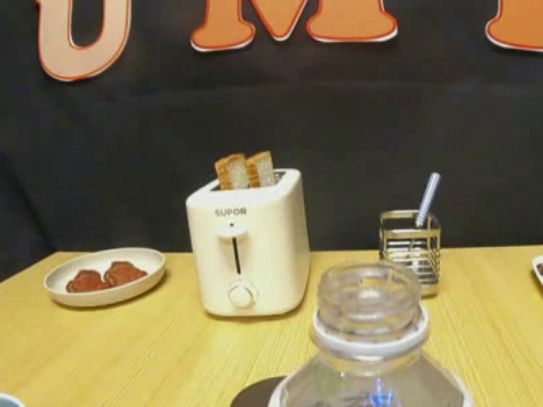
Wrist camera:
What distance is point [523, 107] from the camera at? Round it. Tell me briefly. Close to 61 cm.
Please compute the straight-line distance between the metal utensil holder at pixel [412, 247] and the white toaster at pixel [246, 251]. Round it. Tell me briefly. About 21 cm, straight-line.
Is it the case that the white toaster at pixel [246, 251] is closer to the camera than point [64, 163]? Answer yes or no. Yes.
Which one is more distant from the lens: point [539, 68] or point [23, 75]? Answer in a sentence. Point [23, 75] is farther.
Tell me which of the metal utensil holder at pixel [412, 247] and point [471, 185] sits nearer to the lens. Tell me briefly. Closer: the metal utensil holder at pixel [412, 247]
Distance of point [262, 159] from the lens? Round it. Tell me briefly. Close to 59 cm.
